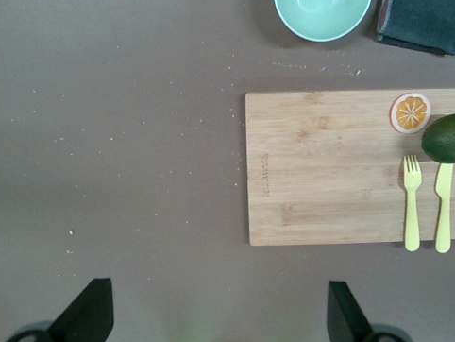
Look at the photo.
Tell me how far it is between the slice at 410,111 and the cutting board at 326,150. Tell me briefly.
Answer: A string stretched from the slice at 410,111 to the cutting board at 326,150 would measure 5.0in.
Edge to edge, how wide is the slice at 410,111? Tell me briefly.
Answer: The slice at 410,111 has a width of 2.2in.
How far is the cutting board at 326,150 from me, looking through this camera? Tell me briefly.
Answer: Measured from the camera, the cutting board at 326,150 is 20.9in away.
